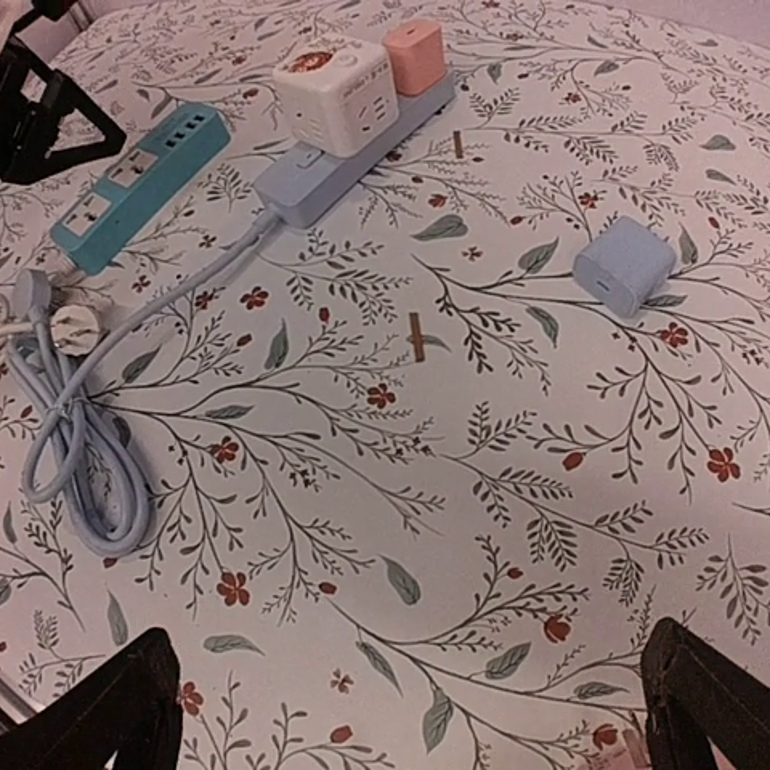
Question: Is it false or true that the pink charger lies on the side of the teal power strip opposite the right?
Answer: False.

Question: Sideways bump of the teal power strip with the gripper: trailing edge is right or left, camera view?
Answer: Right.

Question: Scanning upward from the bottom edge of the image, which of the pink charger or the teal power strip do you hit first?
Answer: The teal power strip.

